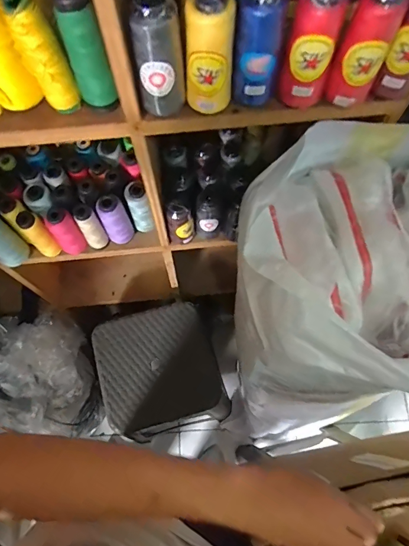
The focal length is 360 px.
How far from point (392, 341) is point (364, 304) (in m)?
0.057

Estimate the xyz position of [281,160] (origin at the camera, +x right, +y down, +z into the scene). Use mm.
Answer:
(113, -164, 555)

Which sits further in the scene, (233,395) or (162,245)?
(233,395)

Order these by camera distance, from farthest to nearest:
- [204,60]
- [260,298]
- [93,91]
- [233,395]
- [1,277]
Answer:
[233,395] → [1,277] → [260,298] → [93,91] → [204,60]

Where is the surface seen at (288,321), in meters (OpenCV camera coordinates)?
(0.098, 0.058, 0.425)

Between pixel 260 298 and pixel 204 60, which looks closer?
pixel 204 60

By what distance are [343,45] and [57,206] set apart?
491mm

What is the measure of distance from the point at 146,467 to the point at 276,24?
16.69 inches

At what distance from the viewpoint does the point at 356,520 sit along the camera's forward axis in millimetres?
320

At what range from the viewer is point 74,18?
35.4cm

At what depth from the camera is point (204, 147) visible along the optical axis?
0.682m

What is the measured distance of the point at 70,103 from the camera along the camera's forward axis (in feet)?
1.431

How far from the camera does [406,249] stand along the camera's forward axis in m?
0.466

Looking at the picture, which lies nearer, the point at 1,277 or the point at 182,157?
the point at 182,157

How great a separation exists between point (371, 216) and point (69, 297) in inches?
31.92

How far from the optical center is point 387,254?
1.535ft

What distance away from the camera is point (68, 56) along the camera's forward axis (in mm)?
392

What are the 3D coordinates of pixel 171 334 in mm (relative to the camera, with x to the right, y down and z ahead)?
(-84, 155, 890)

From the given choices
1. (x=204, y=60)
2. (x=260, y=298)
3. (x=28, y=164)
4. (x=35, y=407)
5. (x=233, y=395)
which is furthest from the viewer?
(x=233, y=395)

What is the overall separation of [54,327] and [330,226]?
73.8 centimetres

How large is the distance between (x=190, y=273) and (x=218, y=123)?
628 millimetres

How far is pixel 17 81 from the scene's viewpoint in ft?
1.347

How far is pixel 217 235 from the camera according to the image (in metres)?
0.745
